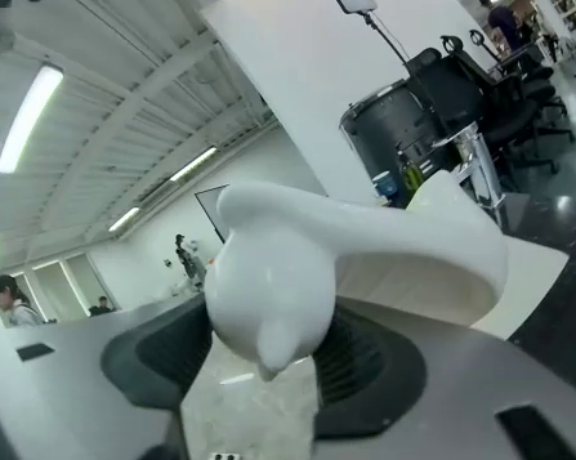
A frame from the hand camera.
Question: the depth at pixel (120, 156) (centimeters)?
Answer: ~227.1 centimeters

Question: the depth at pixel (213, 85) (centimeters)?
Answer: ~222.6 centimeters

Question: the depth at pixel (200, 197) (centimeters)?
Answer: ~270.9 centimeters

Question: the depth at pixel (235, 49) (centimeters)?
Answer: ~99.5 centimeters

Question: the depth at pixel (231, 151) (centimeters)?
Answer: ~423.4 centimeters

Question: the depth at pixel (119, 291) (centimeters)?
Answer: ~393.6 centimeters

